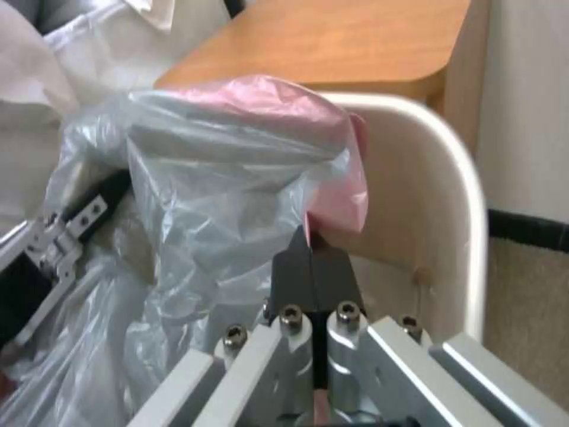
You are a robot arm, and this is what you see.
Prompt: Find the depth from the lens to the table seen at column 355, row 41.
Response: It's about 29.7 cm away.

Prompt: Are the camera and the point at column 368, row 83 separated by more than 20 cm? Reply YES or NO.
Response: YES.

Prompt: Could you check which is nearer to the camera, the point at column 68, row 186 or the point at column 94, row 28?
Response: The point at column 68, row 186, I think.

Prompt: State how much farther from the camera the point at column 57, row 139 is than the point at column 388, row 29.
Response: The point at column 57, row 139 is farther by 5.8 cm.

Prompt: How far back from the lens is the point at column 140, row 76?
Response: Maybe 48.4 cm.

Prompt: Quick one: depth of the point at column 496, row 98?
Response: The camera is 50.4 cm from the point at column 496, row 98.

